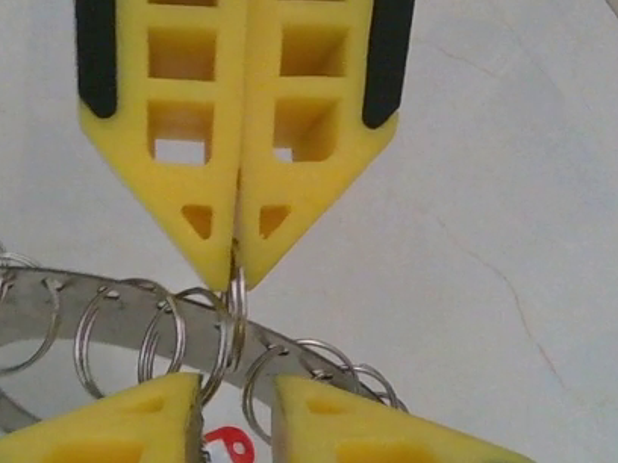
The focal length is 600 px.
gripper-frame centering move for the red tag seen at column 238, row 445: 0.003 meters to the right; 0.147 meters down.
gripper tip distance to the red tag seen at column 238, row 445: 0.186 meters.
